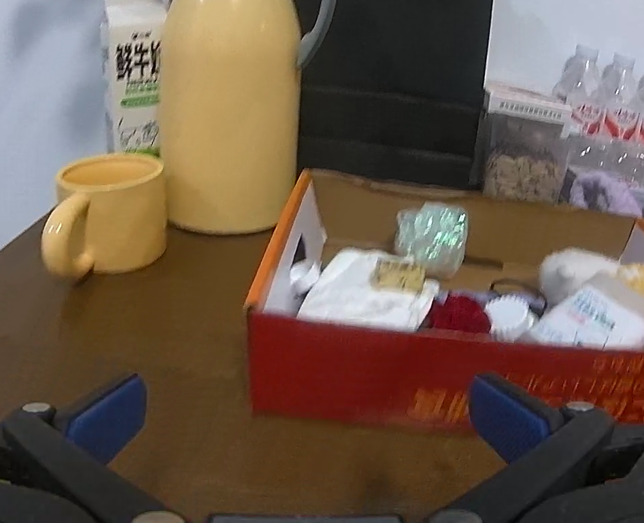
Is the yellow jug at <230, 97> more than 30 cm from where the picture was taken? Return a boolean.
True
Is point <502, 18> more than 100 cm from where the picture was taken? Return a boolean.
False
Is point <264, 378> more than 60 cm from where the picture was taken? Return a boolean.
False
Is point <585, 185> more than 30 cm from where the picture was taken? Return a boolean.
True
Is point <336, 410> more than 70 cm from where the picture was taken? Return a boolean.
False
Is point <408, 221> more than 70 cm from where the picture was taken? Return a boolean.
False
